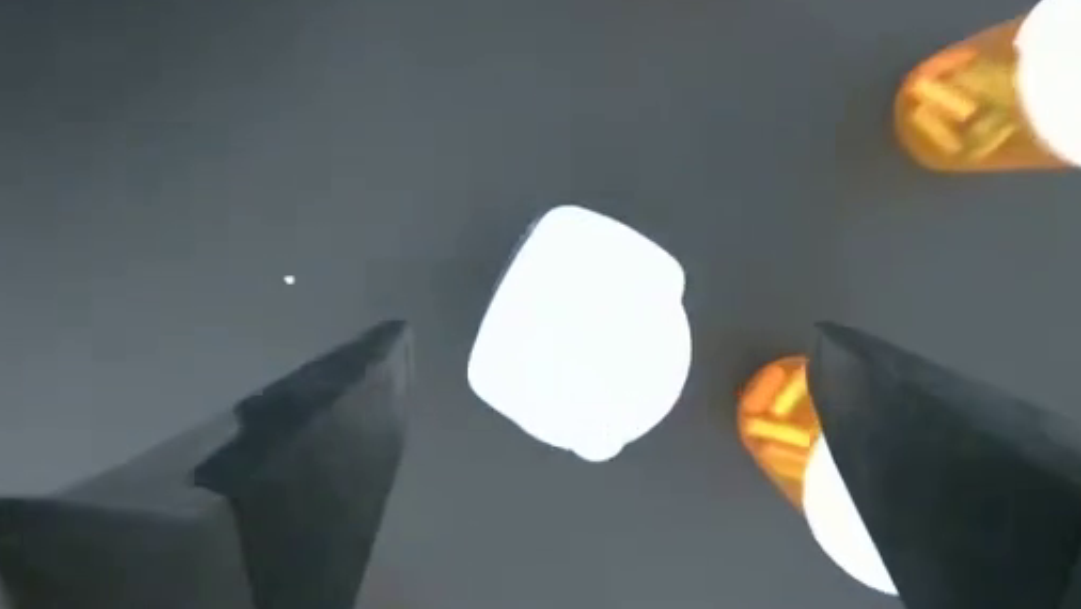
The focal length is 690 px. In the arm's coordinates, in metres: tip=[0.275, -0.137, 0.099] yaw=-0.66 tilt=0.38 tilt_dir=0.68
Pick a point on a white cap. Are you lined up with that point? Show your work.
White cap: pixel (580, 330)
Spot straight below the gripper: (594, 351)
Offset right in the image ≈ -0.002 m
Offset up in the image ≈ 0.004 m
Image right, in the arm's axes = (cos(yaw), sin(yaw)) = (cos(-0.66), sin(-0.66)) = (0.790, -0.613)
Image up, in the arm's axes = (-sin(yaw), cos(yaw)) = (0.613, 0.790)
Move = offset right × image right + offset up × image up = -0.002 × (0.790, -0.613) + 0.004 × (0.613, 0.790) = (0.001, 0.004) m
Target = tip + move = (0.275, -0.137) + (0.001, 0.004) = (0.276, -0.133) m
Distance to move = √(0.001² + 0.004²) = 0.004 m
Lined up (within 0.02 m)? 0.004 < 0.02, so yes
